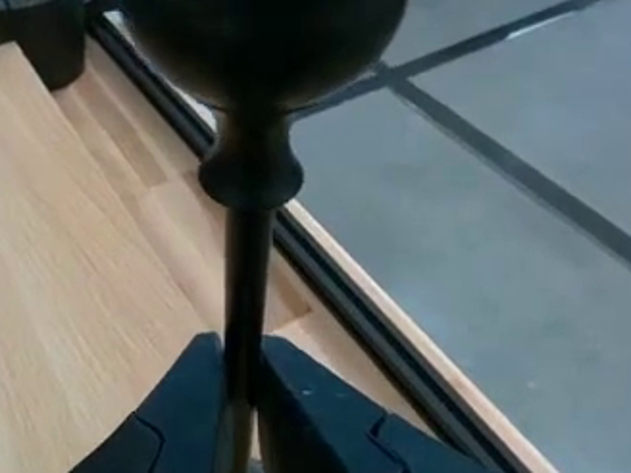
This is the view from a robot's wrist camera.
The spot at pixel x=83, y=341 appears at a camera distance of 9.3 inches.
From where the picture was taken, the spot at pixel x=145, y=437 is about 2.6 inches away.
Of the spot at pixel x=133, y=118 and the spot at pixel x=487, y=79, the one sitting further away is the spot at pixel x=487, y=79.
Relative to the camera, the spot at pixel x=376, y=139 sits at a depth of 76.8 inches.
Comparing how far the spot at pixel x=95, y=423 and the spot at pixel x=172, y=91 are from the camera, the nearer is the spot at pixel x=95, y=423.
The distance from the spot at pixel x=133, y=118 to the spot at pixel x=83, y=341 is 14.8 inches.
